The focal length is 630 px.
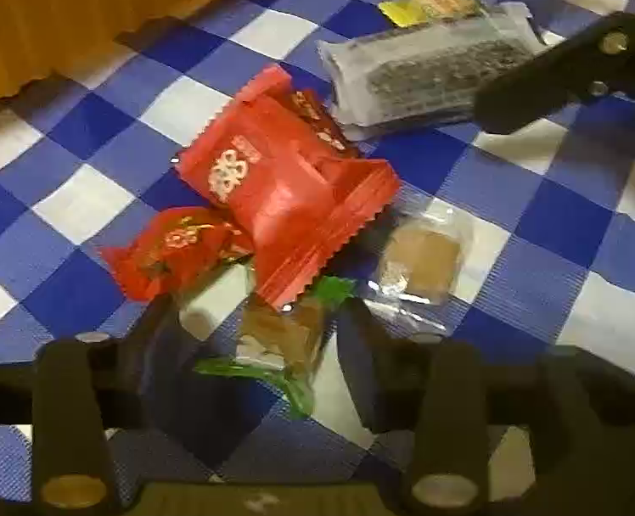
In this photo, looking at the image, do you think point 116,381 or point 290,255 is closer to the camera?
point 116,381

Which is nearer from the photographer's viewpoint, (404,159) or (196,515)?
(196,515)

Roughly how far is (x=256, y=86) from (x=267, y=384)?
9.2 centimetres

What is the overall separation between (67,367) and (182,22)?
21.4 centimetres

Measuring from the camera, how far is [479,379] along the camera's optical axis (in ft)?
0.298

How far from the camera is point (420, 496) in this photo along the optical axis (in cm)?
6.5

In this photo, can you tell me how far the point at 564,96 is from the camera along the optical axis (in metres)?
0.165

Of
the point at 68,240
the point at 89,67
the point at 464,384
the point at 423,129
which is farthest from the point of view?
the point at 89,67

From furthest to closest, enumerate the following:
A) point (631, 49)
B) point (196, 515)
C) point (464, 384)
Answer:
point (631, 49) → point (464, 384) → point (196, 515)

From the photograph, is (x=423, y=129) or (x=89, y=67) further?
(x=89, y=67)

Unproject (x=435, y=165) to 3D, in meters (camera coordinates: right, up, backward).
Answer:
(0.040, 0.031, -0.212)

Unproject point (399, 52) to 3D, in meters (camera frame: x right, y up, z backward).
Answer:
(0.030, 0.071, -0.213)

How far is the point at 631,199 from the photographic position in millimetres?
199

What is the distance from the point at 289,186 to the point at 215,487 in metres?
0.109

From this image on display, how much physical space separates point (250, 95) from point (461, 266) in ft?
0.275

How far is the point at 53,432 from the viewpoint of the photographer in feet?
0.239

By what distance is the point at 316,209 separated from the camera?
165 millimetres

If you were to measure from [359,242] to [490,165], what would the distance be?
2.20 inches

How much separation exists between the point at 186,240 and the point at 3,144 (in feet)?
0.355

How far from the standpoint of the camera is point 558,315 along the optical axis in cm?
17.8

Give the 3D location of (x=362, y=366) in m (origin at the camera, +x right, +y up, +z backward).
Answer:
(0.008, -0.019, -0.112)

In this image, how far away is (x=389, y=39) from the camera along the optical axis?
0.219m

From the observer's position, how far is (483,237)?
0.195 m
